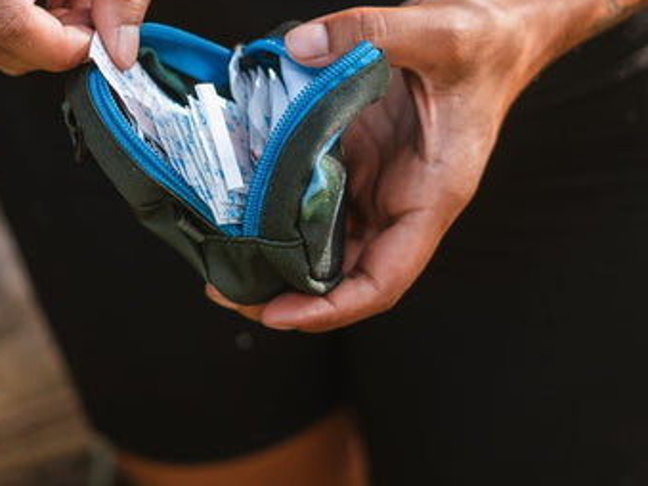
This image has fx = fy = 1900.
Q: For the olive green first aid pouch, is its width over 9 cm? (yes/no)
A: Yes.
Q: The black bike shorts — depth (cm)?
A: About 82 cm.
